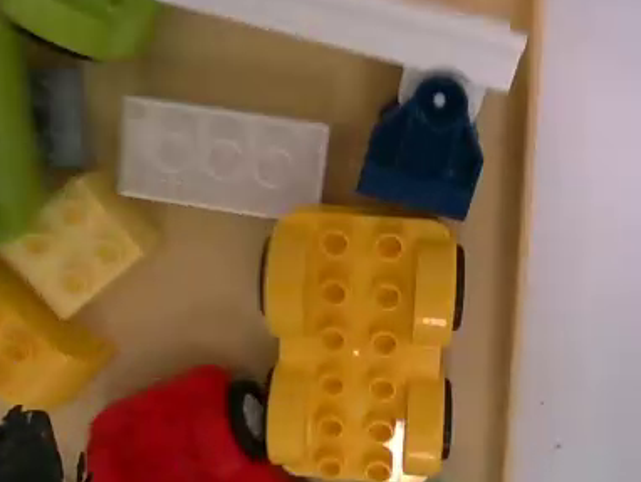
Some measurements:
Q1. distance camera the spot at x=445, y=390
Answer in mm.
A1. 212

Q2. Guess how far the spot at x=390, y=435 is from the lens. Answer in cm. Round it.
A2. 21

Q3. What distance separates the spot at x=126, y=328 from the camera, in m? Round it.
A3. 0.25

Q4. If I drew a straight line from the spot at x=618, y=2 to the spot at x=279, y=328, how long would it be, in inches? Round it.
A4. 6

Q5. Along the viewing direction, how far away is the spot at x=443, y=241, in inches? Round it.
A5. 8

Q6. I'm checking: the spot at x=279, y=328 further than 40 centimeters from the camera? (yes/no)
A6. no

